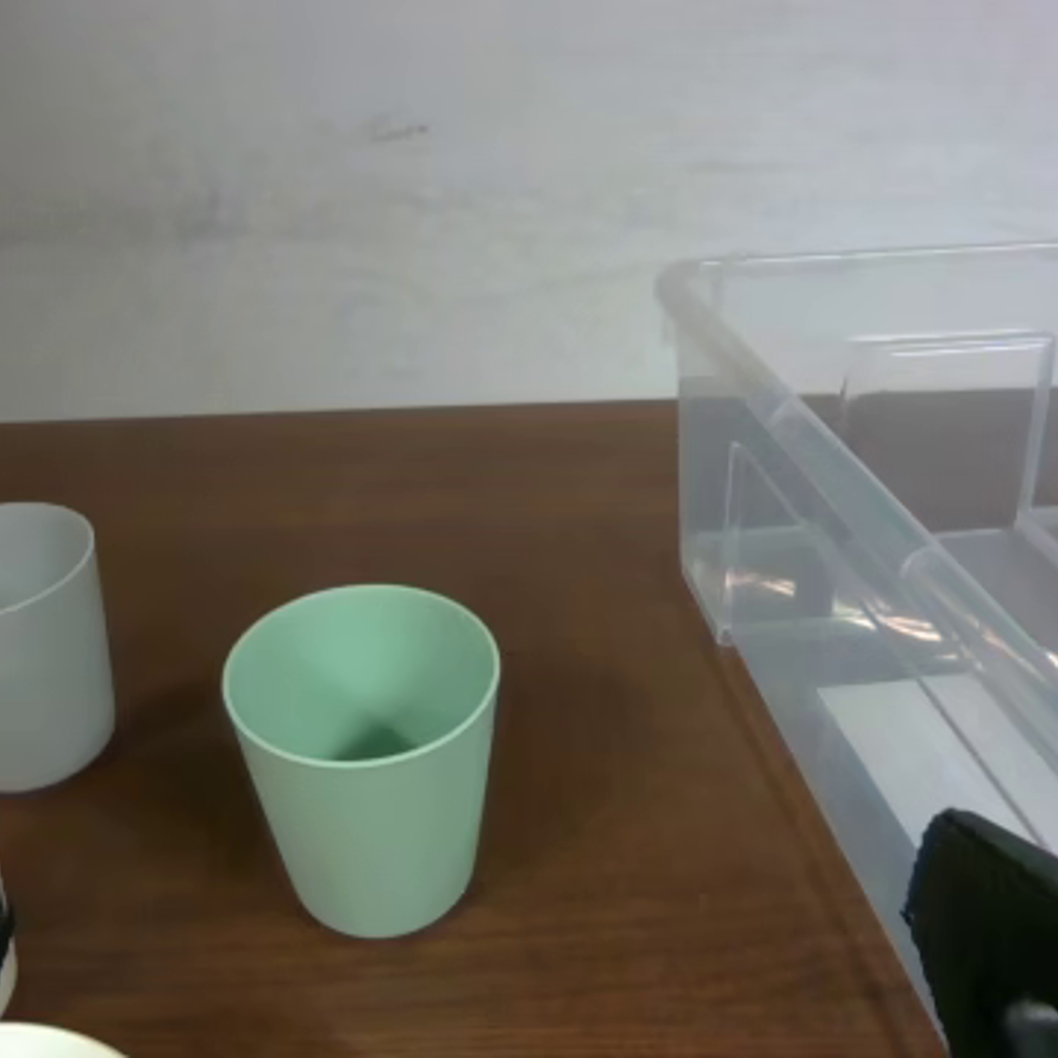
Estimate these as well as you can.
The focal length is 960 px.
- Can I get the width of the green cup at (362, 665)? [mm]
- 62 millimetres
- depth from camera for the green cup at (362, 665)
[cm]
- 30.5 centimetres
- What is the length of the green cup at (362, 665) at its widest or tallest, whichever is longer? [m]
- 0.102 metres
